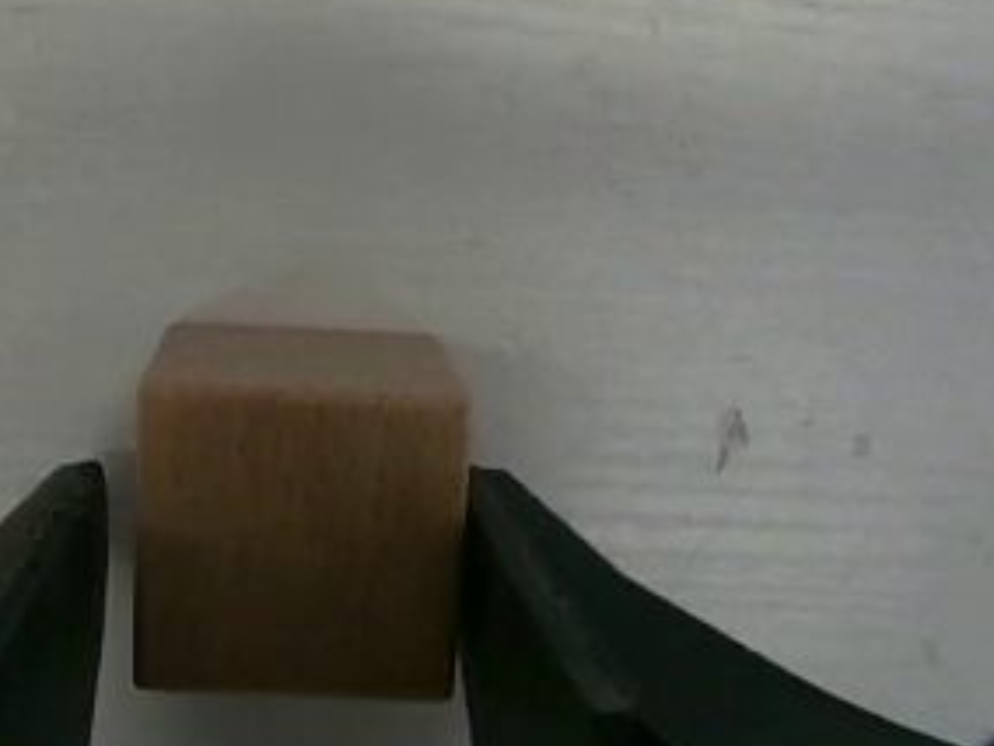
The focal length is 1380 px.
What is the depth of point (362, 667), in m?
0.131
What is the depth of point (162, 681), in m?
0.130
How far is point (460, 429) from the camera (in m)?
0.127
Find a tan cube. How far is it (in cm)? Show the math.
Location: (302, 453)
Edges: (294, 690), (308, 329)
Span in pixels = sqrt((308 - 294)**2 + (690 - 329)**2) = 361 px
Real span ~ 3.6 cm
Depth = focal length * real span / span in pixels = 1380 * 3.6 / 361 = 13.8 cm
